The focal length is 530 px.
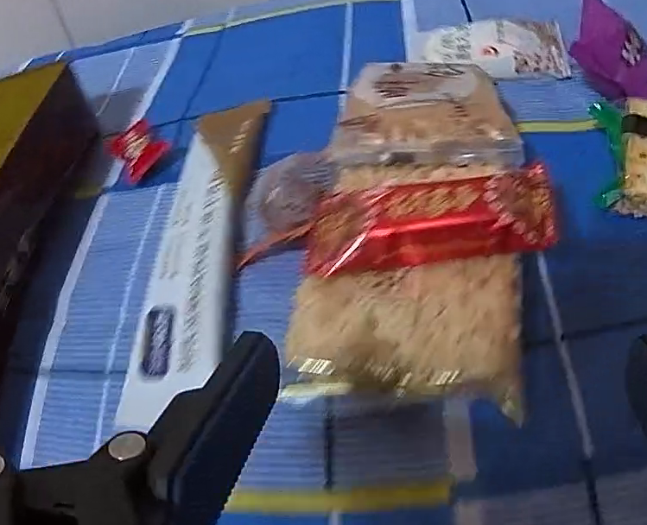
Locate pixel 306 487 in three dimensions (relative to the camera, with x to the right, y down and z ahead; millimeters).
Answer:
(-9, 71, 158)

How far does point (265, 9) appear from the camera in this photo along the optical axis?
0.37m

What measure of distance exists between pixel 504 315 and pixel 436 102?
9.6 centimetres

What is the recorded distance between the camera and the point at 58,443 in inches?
7.36

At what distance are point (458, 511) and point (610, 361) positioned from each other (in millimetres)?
70

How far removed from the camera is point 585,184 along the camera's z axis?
0.20 metres

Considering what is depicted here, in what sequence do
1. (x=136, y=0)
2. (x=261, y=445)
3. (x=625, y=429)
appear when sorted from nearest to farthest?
(x=625, y=429) < (x=261, y=445) < (x=136, y=0)

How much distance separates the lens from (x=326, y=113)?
0.27 meters

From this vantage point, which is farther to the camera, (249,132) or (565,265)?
(249,132)

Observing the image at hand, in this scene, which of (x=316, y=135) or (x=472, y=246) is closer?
(x=472, y=246)

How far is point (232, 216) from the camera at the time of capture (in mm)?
227

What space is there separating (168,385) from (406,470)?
9.0 centimetres

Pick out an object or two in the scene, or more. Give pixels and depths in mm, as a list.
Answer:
- long white packet (195, 271): 212 mm
- small red candy (139, 150): 268 mm
- purple packet (614, 55): 205 mm
- red foil bar (437, 228): 162 mm
- white pouch (497, 47): 257 mm

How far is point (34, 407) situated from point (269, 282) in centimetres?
12.2

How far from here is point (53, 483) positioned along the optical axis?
71 millimetres

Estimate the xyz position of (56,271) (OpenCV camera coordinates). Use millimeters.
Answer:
(-137, 9, 246)

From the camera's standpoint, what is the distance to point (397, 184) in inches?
7.52

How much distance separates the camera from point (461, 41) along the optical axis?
0.882 ft
